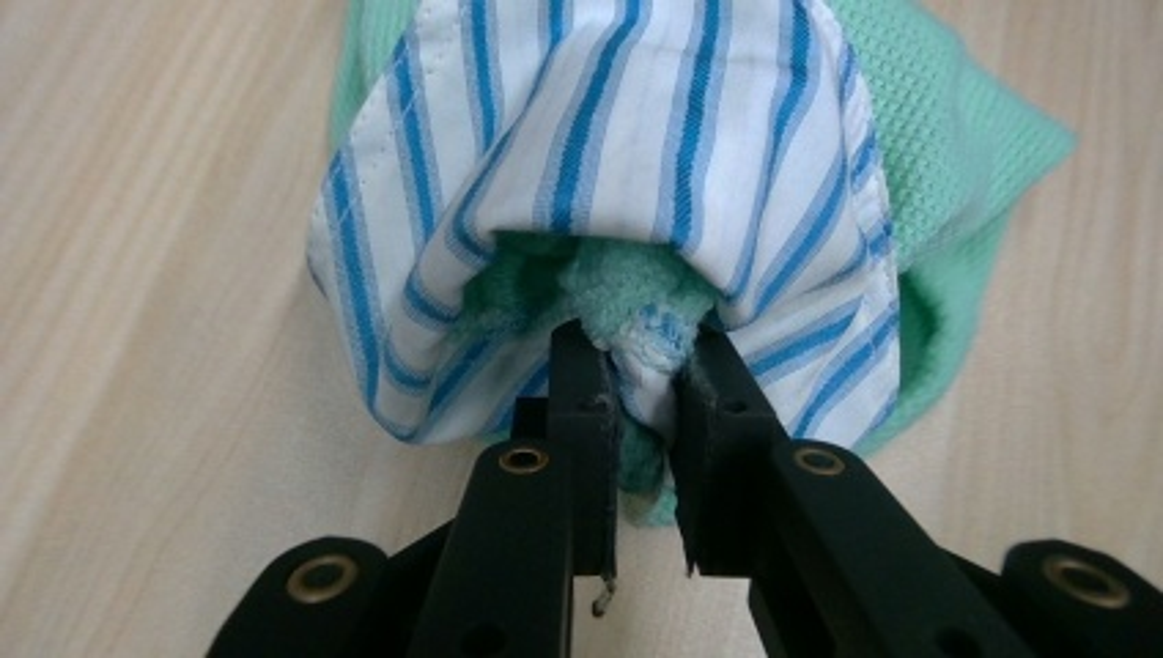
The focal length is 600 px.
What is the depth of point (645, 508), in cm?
10.9
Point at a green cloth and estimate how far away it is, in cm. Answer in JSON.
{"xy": [972, 143], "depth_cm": 10.9}
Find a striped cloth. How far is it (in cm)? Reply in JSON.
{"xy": [626, 119], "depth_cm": 7.8}
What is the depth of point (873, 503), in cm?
6.3
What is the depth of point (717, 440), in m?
0.073
